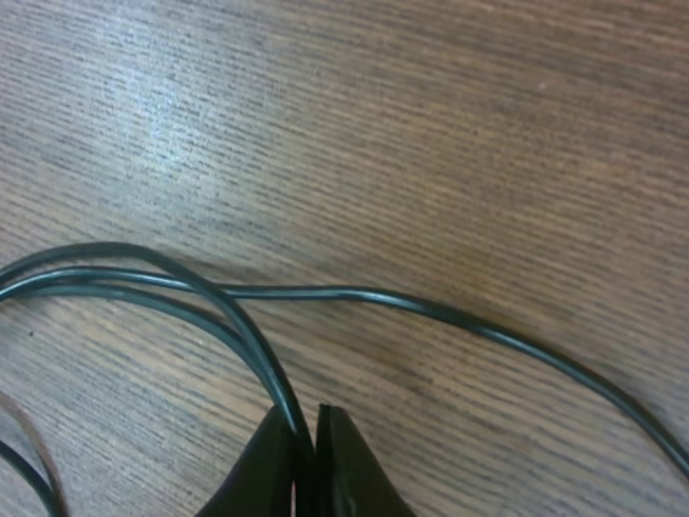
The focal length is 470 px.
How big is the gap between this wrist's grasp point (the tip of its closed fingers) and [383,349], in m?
0.03

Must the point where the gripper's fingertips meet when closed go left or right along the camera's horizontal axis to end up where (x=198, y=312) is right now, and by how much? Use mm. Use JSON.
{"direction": "left", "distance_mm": 34}

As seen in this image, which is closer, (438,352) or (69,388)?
(438,352)

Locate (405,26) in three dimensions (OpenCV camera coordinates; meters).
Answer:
(0.015, -0.057, 0.115)

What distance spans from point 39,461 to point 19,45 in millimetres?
133

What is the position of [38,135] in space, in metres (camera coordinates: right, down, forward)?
(-0.096, -0.038, 0.137)

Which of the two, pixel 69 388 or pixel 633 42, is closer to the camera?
pixel 633 42

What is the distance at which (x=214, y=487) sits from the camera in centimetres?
12.9

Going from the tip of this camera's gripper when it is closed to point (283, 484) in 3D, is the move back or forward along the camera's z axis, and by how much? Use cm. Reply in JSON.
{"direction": "back", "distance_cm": 2.4}

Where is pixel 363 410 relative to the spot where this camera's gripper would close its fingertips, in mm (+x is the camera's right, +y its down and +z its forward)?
(12, 4, 26)

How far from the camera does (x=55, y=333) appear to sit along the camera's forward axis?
138 millimetres

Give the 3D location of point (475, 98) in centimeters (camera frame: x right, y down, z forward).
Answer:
(3.1, -3.8, 11.2)

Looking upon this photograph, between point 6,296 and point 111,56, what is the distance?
3.22 inches

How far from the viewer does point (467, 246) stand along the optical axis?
11.4cm

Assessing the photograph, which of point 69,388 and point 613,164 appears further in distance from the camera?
point 69,388

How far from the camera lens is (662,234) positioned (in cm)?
10.6

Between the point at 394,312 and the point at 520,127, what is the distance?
0.05m

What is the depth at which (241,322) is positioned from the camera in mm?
116

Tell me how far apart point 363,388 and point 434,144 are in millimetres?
63

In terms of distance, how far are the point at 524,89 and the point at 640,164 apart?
3.0 centimetres

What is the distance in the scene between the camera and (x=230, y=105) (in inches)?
4.90

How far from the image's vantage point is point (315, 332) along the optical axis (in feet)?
0.40

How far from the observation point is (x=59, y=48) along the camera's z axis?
0.14 m

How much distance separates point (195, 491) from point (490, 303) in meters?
0.10

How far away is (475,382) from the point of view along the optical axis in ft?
0.38
